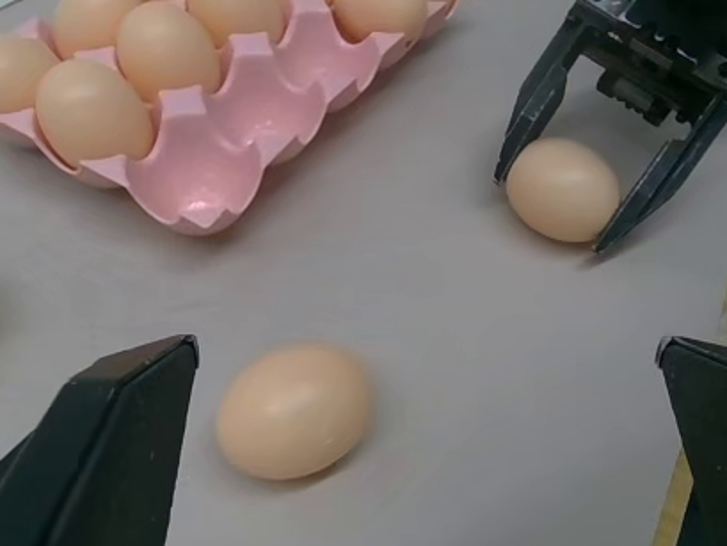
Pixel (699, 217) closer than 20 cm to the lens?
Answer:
No.
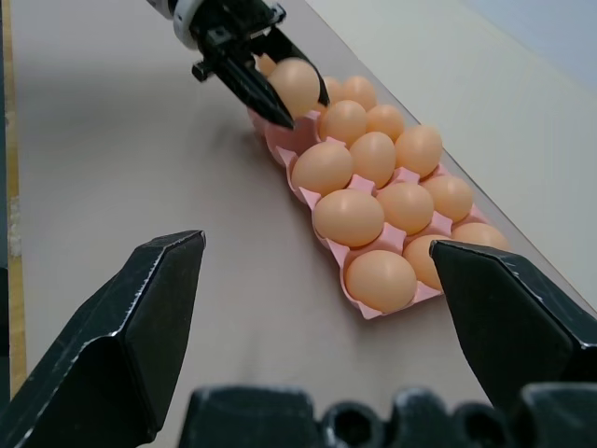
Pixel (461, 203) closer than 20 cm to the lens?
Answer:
No.
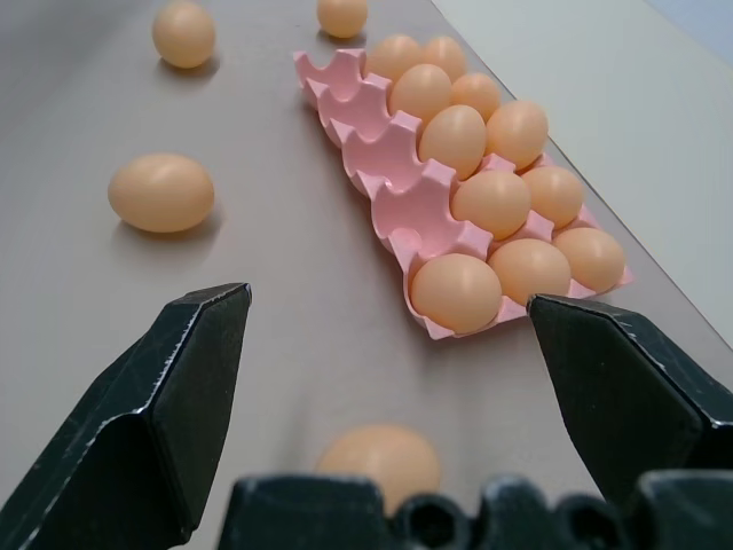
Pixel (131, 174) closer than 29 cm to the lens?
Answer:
Yes.
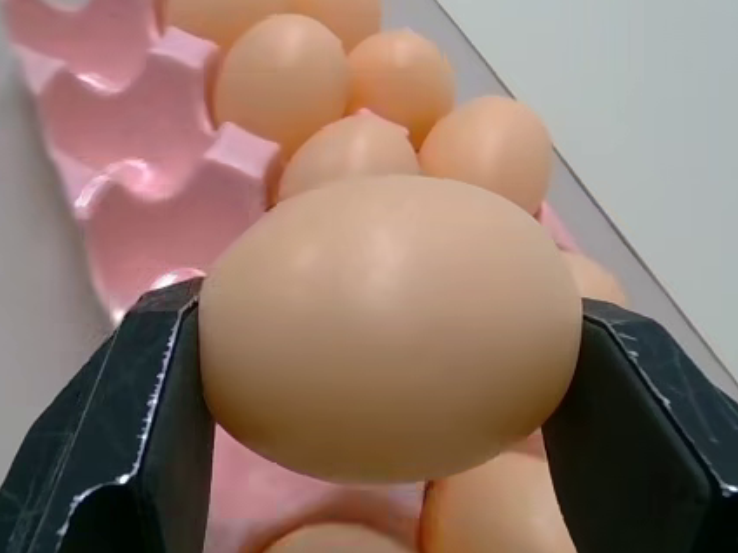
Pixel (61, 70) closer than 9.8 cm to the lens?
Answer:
No.
